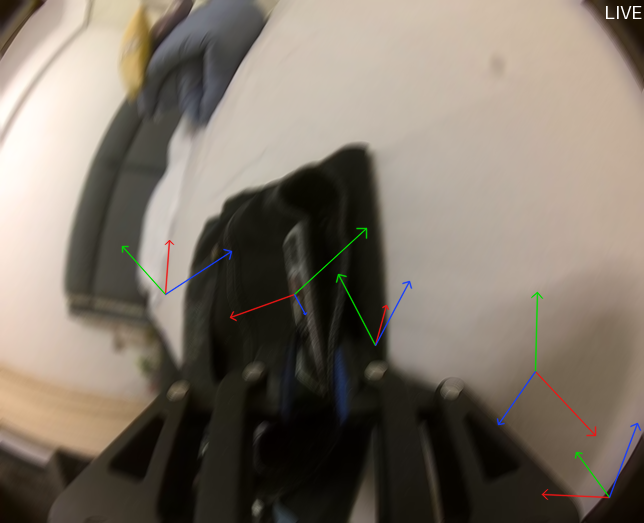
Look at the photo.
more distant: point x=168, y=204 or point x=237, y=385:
point x=168, y=204
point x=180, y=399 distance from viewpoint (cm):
6.4
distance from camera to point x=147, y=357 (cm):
129.5
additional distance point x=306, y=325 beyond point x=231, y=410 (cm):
5.0
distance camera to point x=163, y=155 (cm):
141.8
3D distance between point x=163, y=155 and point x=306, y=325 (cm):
188.7
